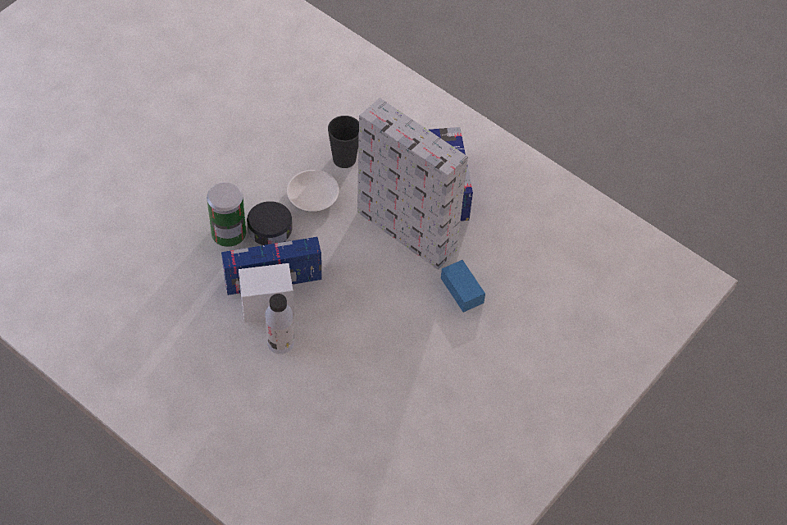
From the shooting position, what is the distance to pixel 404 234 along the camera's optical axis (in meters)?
2.641

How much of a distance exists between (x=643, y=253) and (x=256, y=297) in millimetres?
747

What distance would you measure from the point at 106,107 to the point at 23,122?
0.549 feet

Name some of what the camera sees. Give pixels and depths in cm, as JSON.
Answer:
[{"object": "box", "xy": [263, 289], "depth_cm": 250.3}]

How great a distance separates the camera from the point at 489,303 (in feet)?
8.547

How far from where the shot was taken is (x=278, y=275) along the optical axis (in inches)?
99.23

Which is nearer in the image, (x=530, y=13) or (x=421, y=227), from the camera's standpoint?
(x=421, y=227)

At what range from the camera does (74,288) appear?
259.4 centimetres

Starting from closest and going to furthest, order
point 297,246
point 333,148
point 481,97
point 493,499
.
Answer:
point 493,499, point 297,246, point 333,148, point 481,97

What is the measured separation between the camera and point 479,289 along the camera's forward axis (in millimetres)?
2582

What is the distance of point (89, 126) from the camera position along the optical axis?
9.217ft

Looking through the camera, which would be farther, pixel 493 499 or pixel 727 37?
pixel 727 37

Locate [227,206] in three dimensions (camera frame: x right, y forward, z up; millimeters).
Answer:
(-302, 2560, 102)

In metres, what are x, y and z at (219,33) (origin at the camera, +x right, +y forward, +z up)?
(-0.367, 2.962, 0.482)

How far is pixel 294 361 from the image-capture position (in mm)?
2523

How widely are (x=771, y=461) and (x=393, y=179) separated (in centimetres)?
132.4

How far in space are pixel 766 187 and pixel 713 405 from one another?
700 mm

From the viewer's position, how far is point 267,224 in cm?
264.7
